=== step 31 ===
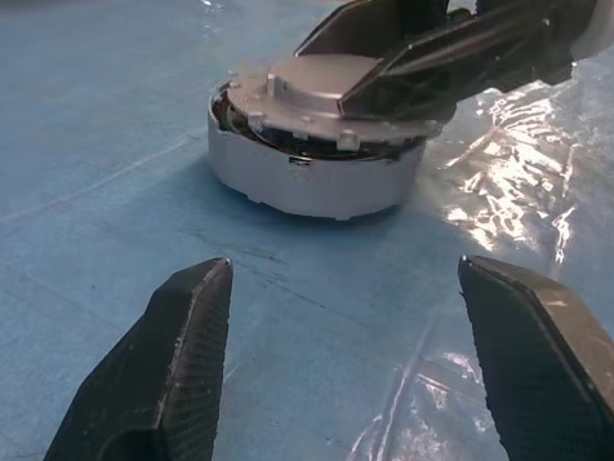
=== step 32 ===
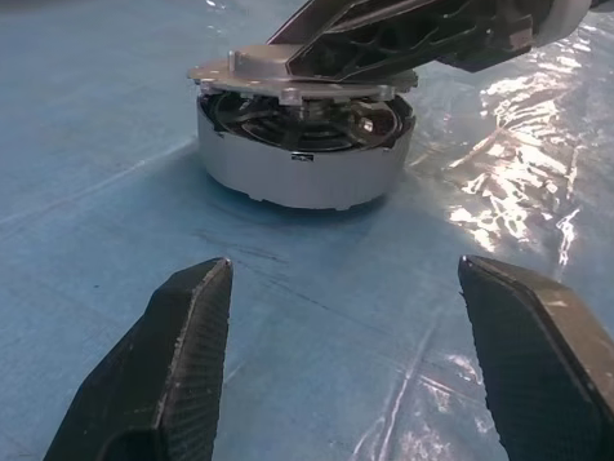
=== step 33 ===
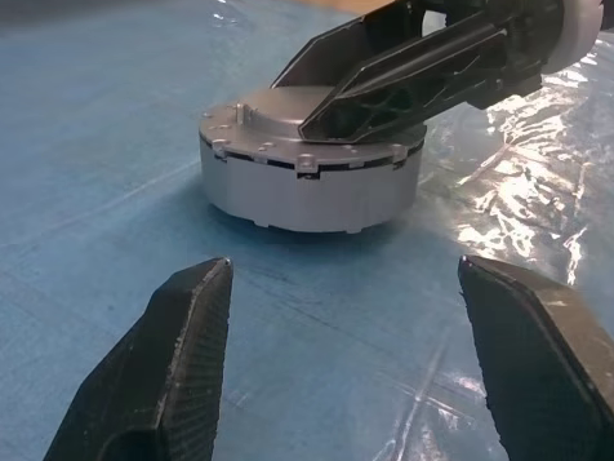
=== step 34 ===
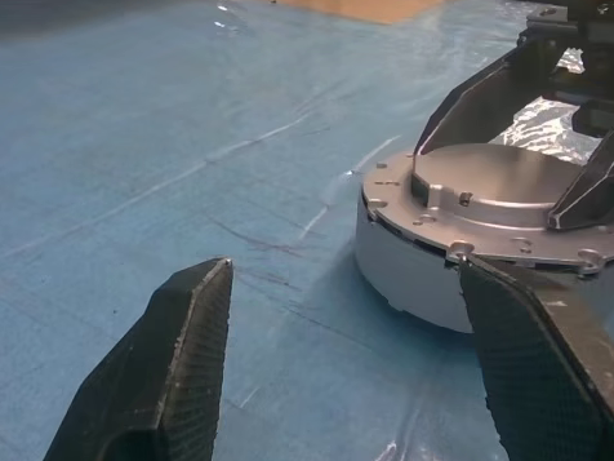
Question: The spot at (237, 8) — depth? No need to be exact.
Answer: 568 millimetres

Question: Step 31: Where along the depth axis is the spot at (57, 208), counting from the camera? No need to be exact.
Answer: 195 millimetres

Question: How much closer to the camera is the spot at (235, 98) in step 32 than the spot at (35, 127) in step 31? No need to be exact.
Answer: 53 millimetres

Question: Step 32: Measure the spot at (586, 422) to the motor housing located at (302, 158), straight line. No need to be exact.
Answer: 133 millimetres

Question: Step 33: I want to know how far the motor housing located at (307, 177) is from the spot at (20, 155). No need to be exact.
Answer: 156 millimetres

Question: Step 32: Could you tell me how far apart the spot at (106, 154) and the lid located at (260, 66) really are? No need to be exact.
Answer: 95 millimetres

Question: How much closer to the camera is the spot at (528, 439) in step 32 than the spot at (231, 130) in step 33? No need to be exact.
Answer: 117 millimetres

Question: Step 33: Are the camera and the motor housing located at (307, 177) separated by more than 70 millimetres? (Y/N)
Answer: Y

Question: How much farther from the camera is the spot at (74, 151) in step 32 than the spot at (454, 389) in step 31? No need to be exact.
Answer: 83 millimetres

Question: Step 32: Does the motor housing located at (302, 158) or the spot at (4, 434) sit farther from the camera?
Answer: The motor housing located at (302, 158)

